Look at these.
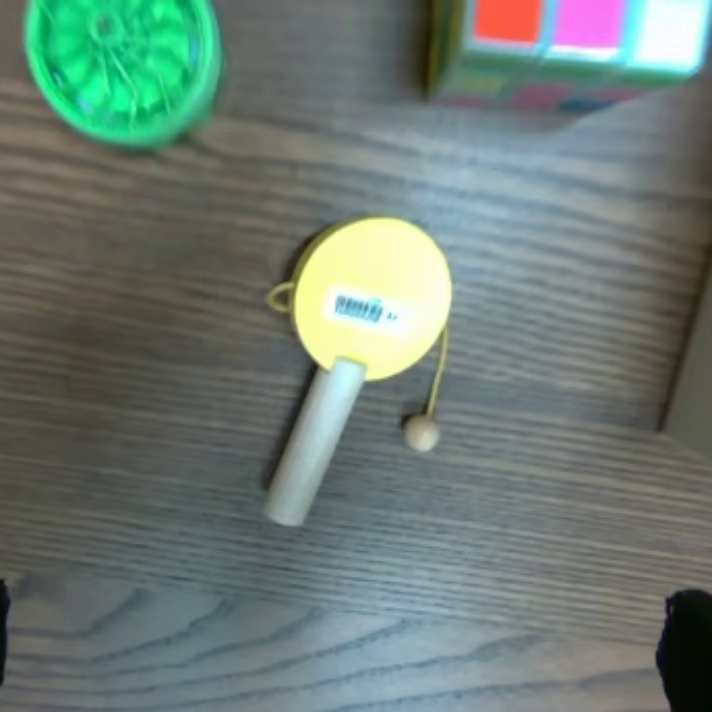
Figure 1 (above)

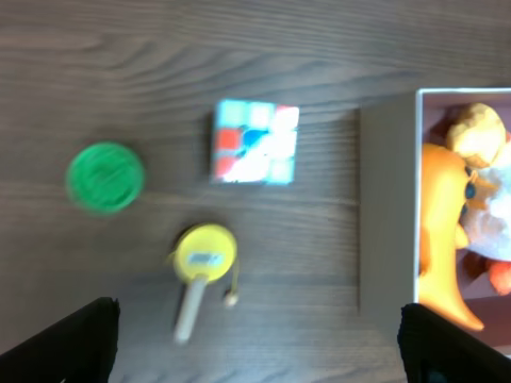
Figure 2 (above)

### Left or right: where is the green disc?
left

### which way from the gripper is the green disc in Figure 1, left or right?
left

